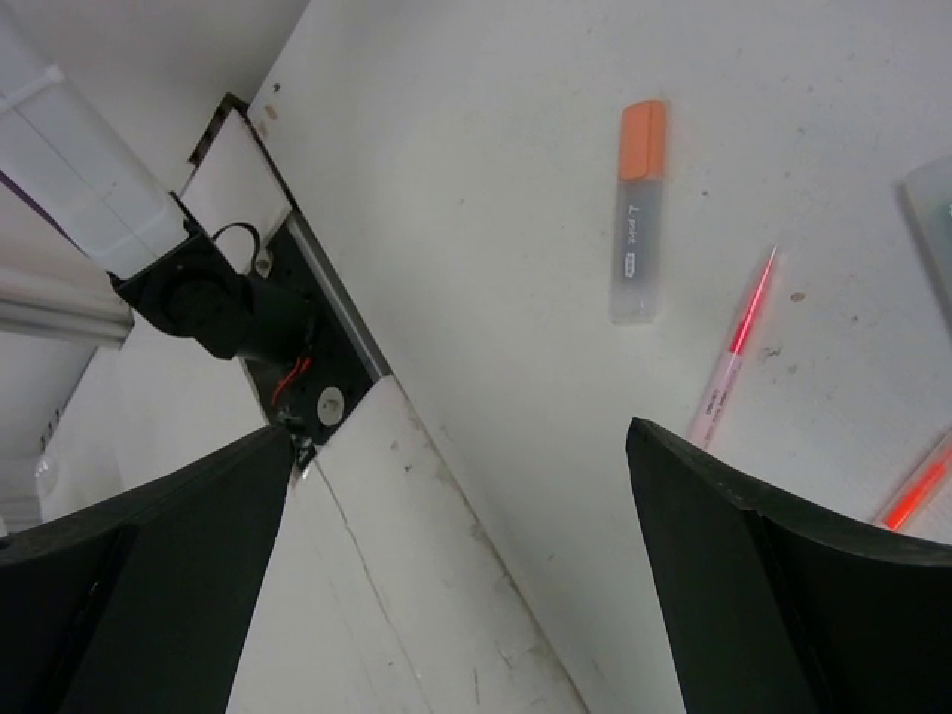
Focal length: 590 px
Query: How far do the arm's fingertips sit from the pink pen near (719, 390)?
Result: Around 0.167m to the pink pen near (719, 390).
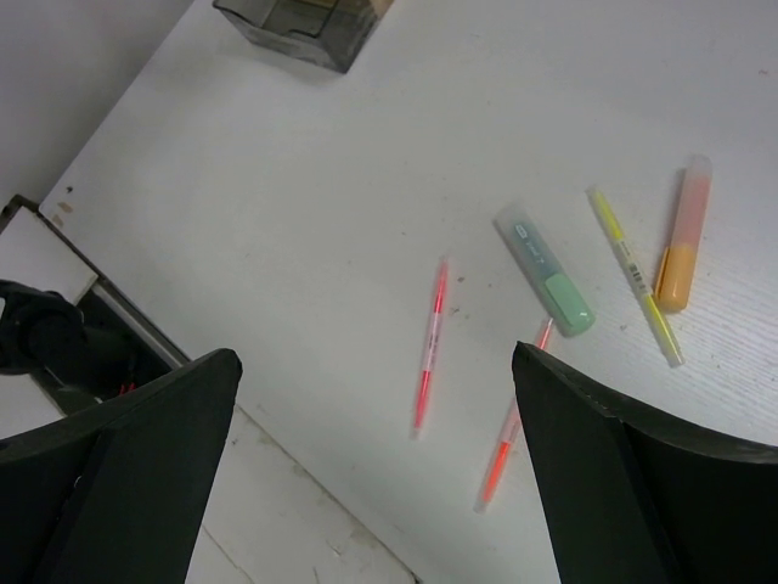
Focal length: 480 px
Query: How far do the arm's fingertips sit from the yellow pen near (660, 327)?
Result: Around 0.276m to the yellow pen near (660, 327).
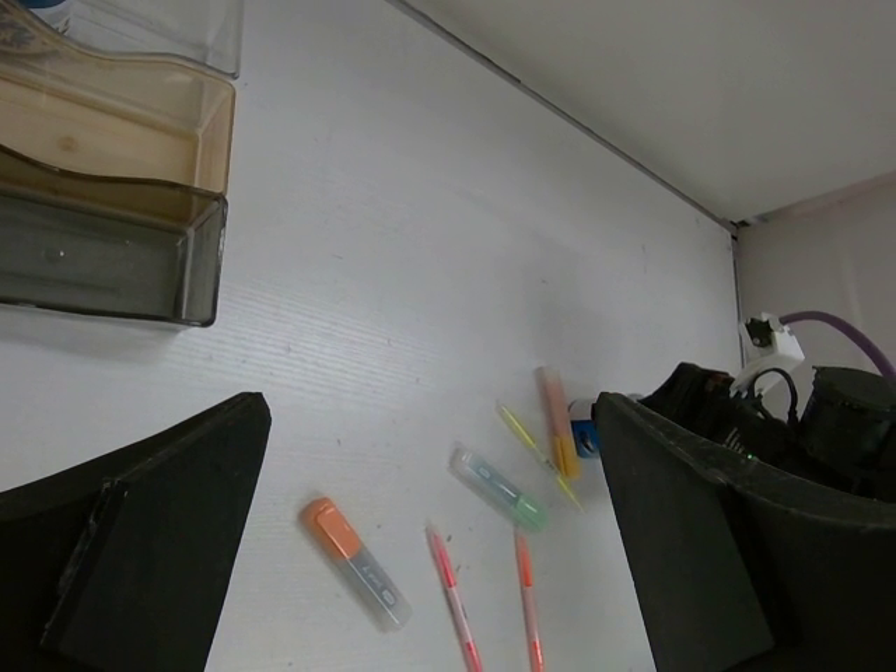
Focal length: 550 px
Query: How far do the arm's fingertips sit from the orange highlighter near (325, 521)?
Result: Around 0.271m to the orange highlighter near (325, 521).
